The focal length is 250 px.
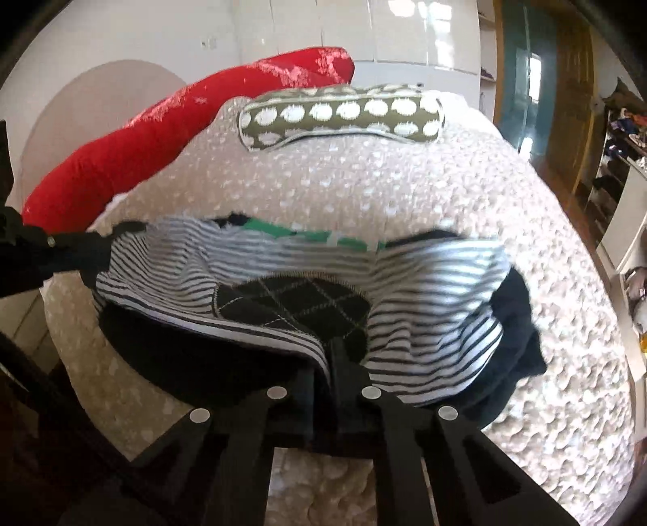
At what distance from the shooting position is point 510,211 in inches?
8.28

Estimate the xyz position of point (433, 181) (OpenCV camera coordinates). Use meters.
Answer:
(0.146, -0.123, 0.276)

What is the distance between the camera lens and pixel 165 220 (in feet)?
0.78

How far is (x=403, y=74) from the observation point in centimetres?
138.4

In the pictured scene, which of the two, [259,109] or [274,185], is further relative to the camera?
[259,109]

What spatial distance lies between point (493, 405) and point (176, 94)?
2.900ft

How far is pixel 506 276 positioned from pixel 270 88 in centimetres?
87.4

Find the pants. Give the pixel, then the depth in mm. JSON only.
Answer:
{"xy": [283, 259], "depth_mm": 190}

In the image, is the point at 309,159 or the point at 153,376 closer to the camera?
the point at 153,376

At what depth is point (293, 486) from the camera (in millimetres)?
98

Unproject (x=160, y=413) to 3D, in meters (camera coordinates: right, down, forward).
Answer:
(-0.110, 0.094, 0.128)

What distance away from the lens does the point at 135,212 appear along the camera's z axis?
1.133 ft

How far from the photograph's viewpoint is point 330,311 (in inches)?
6.18

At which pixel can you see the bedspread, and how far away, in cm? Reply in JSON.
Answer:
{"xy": [363, 178], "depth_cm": 30.0}

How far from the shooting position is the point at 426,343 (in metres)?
0.12

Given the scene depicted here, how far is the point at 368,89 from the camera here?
428mm

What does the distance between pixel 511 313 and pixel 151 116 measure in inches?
30.13

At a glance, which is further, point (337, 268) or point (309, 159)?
point (309, 159)

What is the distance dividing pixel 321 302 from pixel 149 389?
146 millimetres
